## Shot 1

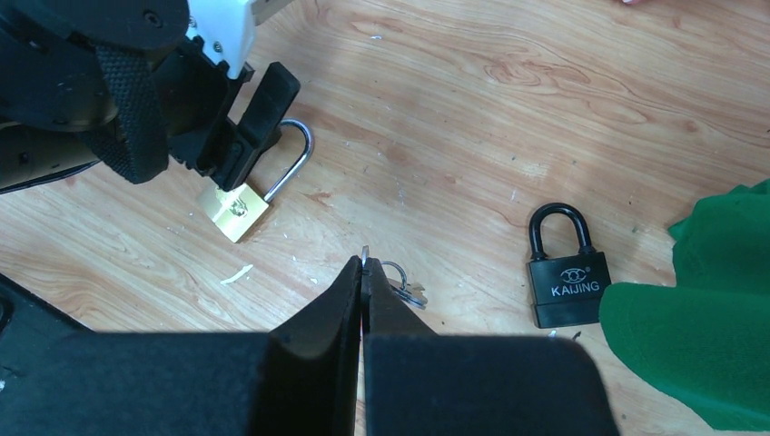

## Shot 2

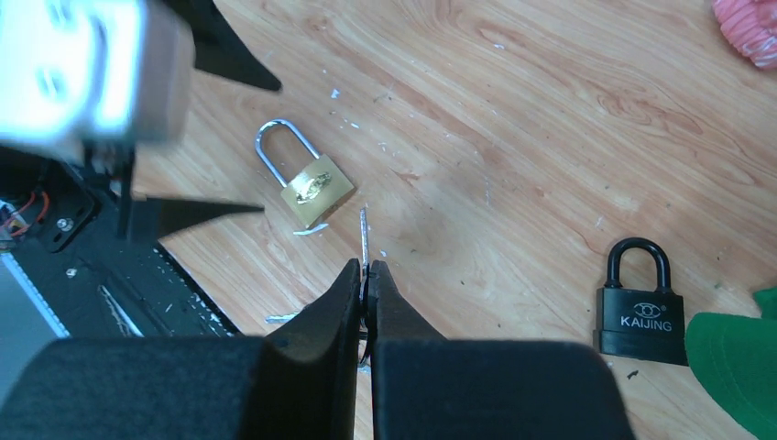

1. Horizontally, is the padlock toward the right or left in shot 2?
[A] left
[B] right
[B] right
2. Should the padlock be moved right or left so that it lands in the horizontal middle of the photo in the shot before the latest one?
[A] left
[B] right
[A] left
